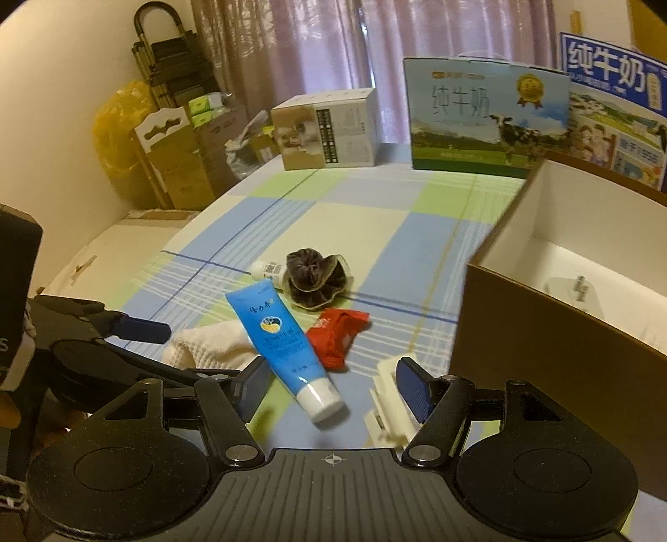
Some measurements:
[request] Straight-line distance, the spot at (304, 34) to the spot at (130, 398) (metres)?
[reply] 1.681 metres.
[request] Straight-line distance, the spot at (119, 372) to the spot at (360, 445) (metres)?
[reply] 0.161 metres.
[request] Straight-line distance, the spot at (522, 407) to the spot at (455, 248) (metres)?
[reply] 0.295 metres.
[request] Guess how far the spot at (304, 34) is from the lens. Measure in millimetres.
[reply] 1158 millimetres.
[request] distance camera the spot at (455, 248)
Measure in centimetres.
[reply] 33.8 centimetres.
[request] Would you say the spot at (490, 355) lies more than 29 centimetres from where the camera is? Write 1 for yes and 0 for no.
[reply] 0
